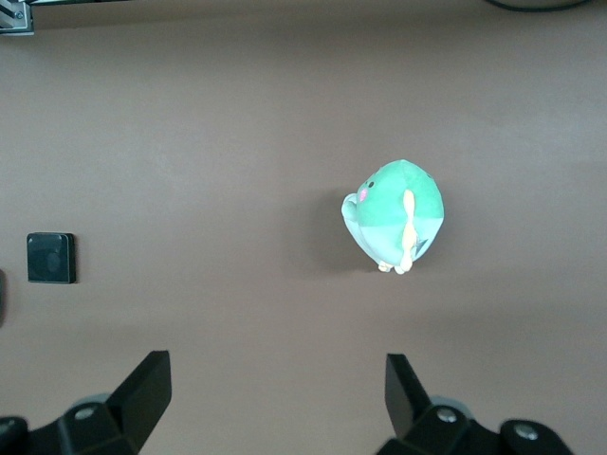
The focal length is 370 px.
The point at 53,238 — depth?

0.61 m

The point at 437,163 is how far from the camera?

0.58 m

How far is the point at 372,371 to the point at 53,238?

0.58 m

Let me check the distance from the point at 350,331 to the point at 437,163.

0.31 m

